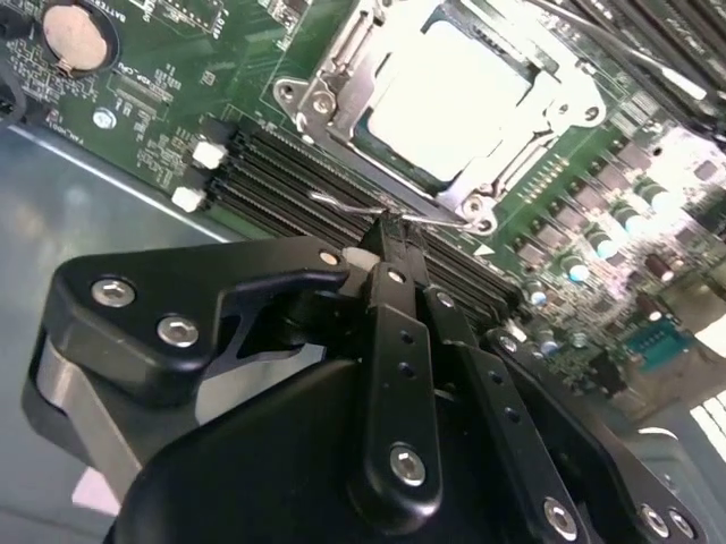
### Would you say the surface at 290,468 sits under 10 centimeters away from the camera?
yes

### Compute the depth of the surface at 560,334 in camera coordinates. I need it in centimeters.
22.0 centimeters

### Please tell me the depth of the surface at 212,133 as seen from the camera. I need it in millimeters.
153 millimeters

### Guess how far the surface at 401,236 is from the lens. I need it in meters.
0.150 meters

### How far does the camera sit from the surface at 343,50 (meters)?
0.145 meters

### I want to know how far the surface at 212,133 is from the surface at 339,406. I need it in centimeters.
11.4 centimeters

